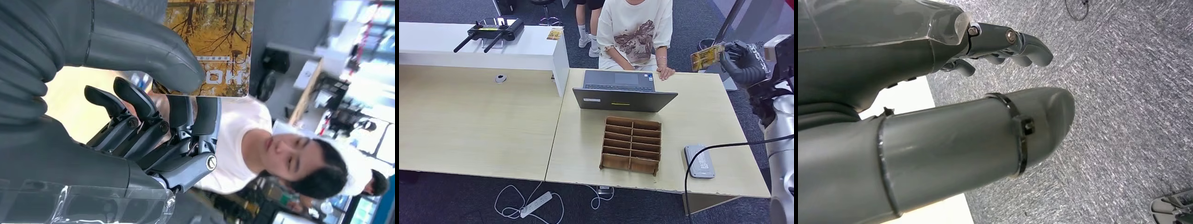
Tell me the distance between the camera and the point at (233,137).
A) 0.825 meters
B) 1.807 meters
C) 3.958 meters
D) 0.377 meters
A
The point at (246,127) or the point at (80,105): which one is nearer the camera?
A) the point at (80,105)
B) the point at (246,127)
A
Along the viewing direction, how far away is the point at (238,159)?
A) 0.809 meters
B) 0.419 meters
A
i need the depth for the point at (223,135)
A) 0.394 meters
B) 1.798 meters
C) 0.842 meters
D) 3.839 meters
C
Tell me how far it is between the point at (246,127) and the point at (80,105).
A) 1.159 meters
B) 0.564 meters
B
